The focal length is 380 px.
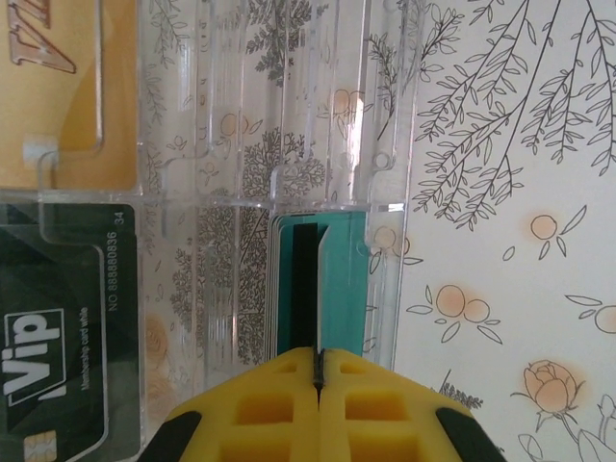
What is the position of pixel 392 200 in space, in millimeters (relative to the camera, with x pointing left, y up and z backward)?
(-33, 13, -155)

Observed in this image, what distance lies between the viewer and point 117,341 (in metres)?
0.130

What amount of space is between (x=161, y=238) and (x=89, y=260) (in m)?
0.103

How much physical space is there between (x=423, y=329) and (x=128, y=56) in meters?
0.147

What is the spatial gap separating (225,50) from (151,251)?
4.87 inches

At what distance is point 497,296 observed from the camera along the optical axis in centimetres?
14.0

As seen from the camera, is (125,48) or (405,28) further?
(405,28)

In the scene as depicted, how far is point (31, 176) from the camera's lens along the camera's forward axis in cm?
11.0

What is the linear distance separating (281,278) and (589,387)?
4.48 inches

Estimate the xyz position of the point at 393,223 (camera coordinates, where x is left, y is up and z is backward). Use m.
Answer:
(-0.034, 0.003, -0.156)

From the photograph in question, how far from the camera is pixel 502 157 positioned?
135 millimetres

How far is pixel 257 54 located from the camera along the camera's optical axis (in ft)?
0.588

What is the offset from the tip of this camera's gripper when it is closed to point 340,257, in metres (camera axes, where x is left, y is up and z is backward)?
(-0.009, 0.025, -0.046)

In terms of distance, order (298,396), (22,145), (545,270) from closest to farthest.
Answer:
(298,396), (22,145), (545,270)

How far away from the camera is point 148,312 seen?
9.26 inches

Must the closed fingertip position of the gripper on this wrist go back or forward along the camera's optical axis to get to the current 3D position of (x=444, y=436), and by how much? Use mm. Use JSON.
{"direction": "back", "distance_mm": 39}

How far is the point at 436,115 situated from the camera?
0.144 meters

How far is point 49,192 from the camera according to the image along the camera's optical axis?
11.3 centimetres

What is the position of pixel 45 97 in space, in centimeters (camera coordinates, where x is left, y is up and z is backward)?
(7.8, 3.9, -10.9)

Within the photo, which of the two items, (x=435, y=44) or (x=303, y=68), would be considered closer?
(x=435, y=44)

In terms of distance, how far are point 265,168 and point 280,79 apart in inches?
1.66

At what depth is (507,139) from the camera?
13.4 cm

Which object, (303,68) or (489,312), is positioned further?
(303,68)

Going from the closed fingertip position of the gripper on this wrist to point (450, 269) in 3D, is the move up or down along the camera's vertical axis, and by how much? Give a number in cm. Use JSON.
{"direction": "up", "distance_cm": 1.9}

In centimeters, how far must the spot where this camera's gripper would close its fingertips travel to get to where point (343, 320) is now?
5.2

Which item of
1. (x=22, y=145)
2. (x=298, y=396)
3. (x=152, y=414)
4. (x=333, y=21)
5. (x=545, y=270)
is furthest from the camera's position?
(x=152, y=414)

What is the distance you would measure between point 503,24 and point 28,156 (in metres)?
0.161
